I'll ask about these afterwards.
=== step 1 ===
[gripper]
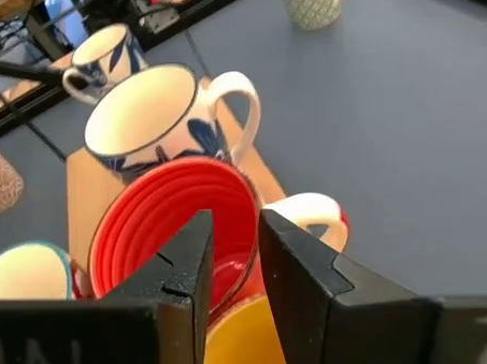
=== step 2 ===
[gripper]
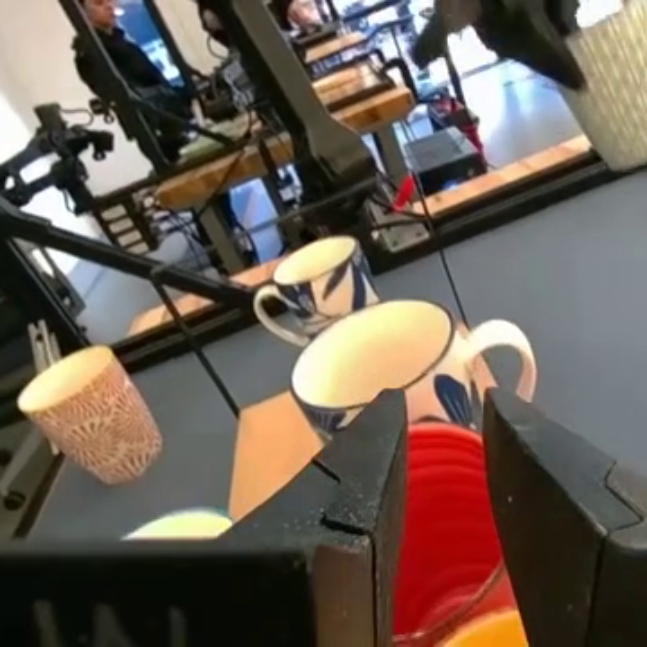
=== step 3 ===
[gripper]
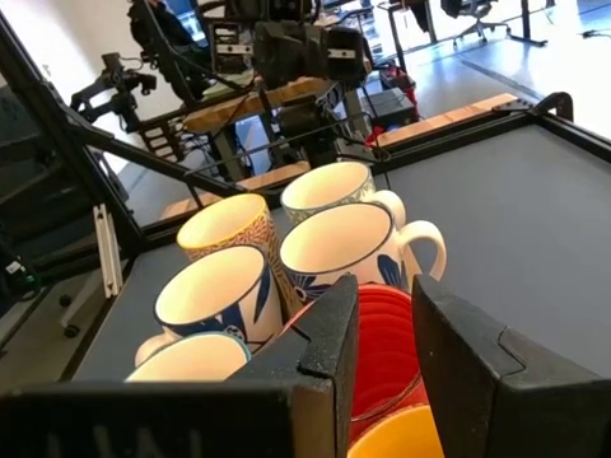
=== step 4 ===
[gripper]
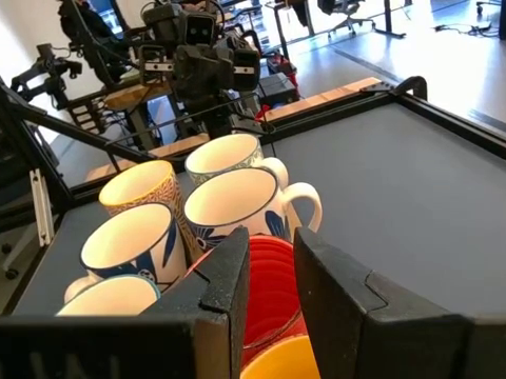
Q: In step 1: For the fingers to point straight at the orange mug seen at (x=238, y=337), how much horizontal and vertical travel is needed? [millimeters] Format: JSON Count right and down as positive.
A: {"right_mm": -1, "down_mm": 51}
